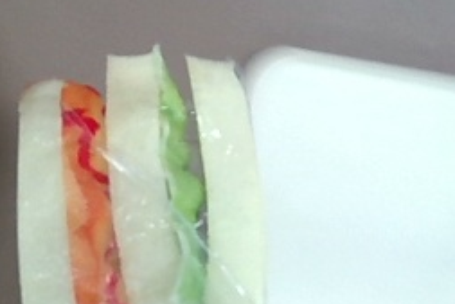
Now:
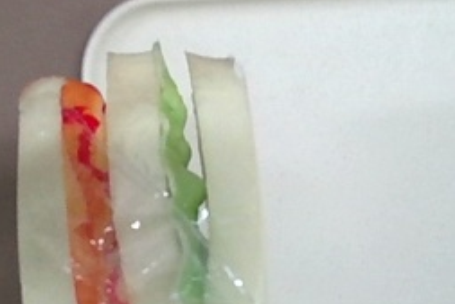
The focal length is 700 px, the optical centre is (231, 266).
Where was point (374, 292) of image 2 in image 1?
[369, 247]
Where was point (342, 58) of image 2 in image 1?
[385, 110]
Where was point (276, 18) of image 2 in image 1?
[355, 79]
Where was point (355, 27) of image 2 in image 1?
[396, 94]
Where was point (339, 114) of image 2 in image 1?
[375, 140]
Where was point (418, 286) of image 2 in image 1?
[394, 250]
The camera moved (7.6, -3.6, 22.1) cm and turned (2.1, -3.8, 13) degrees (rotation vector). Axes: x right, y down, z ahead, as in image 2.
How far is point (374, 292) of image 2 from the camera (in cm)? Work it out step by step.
Same point in image 1: (369, 247)
Lens distortion: small
With the camera's turn undone = (369, 247) rotated by (-2.1, 3.8, -13) degrees = (412, 236)
Disparity in y = 236 − 292 = -56 px
Pixels from centre = 236 − 266 = -30 px
Depth = (focal length × move down − pixels from centre × move ahead) ÷ disparity = (700 × (-3.6) − (-30) × 22.1) ÷ (-56) = (-2520 − (-663)) ÷ (-56) = -1857 ÷ (-56) = 33.2 cm
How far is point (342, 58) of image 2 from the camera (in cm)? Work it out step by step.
Same point in image 1: (385, 110)
Lens distortion: small
With the camera's turn undone = (385, 110) rotated by (-2.1, 3.8, -13) degrees = (396, 98)
Disparity in x = 396 − 342 = 54 px
Pixels from centre = 396 − 231 = 165 px
Depth = (focal length × move right − pixels from centre × move ahead) ÷ disparity = (700 × 7.6 − 165 × 22.1) ÷ 54 = (5320 − 3646.5) ÷ 54 = 1673.5 ÷ 54 = 31.0 cm
